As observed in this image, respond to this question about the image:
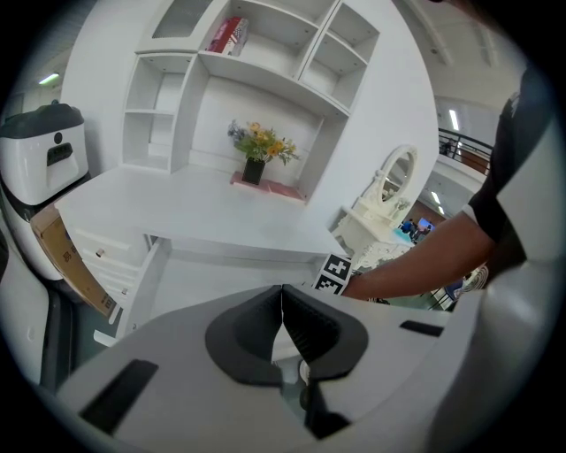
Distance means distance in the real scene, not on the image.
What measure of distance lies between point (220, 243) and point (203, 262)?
12.1cm

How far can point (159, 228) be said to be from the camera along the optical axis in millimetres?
251

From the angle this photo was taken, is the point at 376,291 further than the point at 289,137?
No

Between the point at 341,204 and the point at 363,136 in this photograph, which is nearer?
the point at 363,136

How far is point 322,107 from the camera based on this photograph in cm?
52.4

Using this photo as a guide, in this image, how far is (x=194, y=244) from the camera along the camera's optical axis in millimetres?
359

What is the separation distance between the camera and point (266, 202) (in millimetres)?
578

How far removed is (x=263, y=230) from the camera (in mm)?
408

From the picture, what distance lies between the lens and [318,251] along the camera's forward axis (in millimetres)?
425

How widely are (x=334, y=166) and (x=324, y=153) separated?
268mm

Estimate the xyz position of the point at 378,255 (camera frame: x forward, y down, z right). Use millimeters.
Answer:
(937, 256, 800)

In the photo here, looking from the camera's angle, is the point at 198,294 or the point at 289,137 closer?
the point at 198,294

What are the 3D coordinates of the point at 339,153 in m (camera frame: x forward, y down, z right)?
(0.828, -0.496, 0.404)

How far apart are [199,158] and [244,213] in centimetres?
52.0

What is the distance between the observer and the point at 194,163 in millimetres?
645

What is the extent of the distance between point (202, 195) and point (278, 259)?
0.365m

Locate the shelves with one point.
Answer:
(257, 63)

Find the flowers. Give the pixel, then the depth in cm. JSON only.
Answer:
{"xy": [261, 146], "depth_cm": 48.5}

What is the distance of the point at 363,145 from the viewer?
83.1cm
